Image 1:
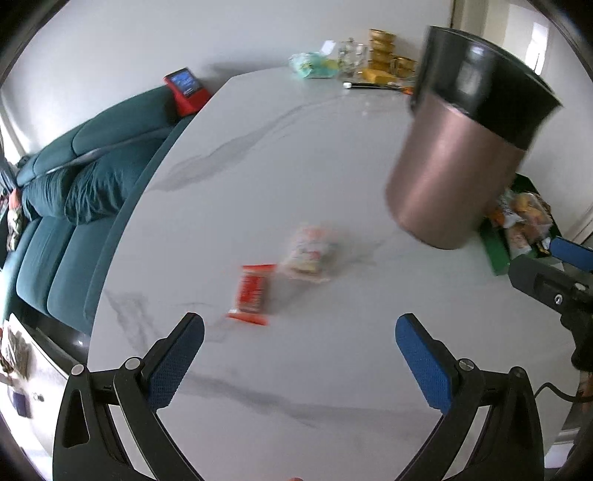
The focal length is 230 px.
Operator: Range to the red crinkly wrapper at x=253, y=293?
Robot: Roughly 201 mm.
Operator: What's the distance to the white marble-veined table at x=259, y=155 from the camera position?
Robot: Roughly 330 mm.
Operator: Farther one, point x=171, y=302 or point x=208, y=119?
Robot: Point x=208, y=119.
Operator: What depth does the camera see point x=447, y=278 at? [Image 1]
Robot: Roughly 223 mm.
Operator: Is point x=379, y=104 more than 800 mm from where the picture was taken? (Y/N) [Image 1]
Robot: N.
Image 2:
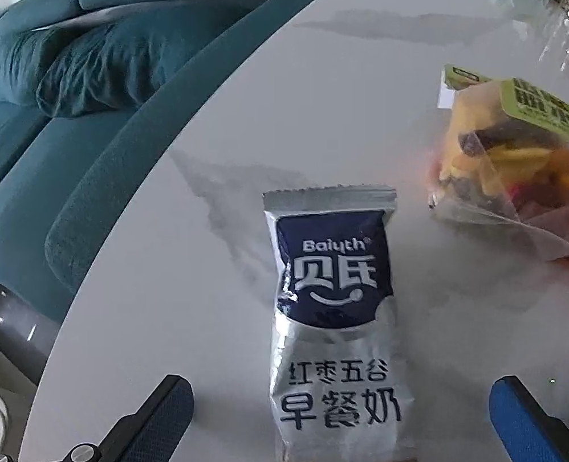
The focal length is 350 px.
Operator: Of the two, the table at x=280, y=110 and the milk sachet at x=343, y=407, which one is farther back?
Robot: The table.
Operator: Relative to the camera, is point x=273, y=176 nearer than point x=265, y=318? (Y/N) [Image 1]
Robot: N.
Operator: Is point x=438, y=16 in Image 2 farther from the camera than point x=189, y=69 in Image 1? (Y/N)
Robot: N.
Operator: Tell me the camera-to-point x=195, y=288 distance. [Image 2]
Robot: Roughly 132 mm.
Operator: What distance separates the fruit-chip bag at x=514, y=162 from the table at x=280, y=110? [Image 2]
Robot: Roughly 129 mm.
